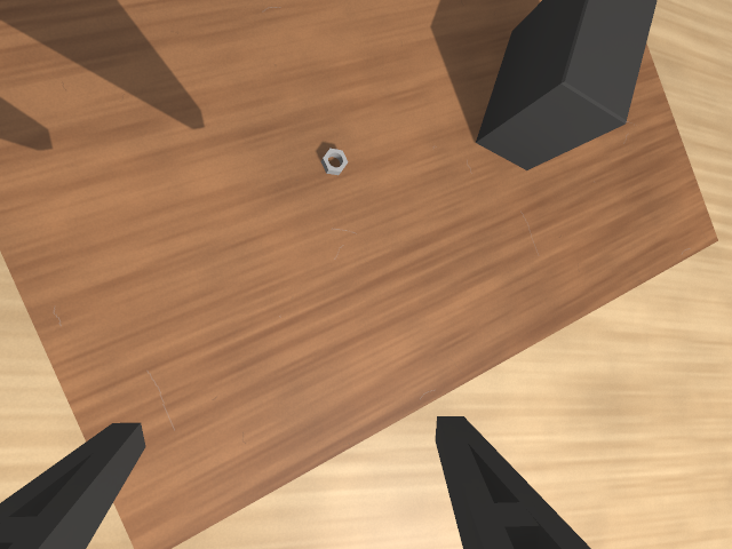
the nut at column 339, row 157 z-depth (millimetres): 178
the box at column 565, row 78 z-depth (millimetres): 148
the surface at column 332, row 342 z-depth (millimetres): 174
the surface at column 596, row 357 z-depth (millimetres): 216
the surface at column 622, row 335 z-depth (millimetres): 222
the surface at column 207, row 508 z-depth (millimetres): 155
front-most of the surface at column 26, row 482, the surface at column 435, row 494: surface at column 26, row 482
